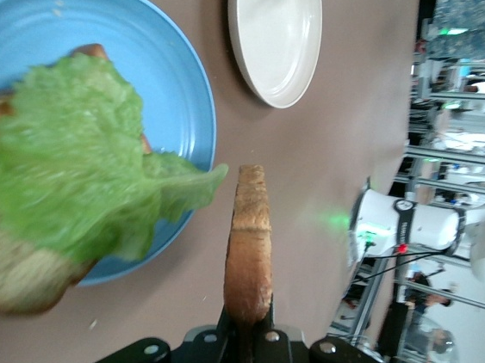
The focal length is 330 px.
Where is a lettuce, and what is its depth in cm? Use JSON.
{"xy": [70, 173], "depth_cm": 18.4}
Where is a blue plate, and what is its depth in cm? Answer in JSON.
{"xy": [168, 70], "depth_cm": 28.1}
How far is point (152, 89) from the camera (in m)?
0.27
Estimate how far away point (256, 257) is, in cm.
13.0
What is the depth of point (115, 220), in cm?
21.4
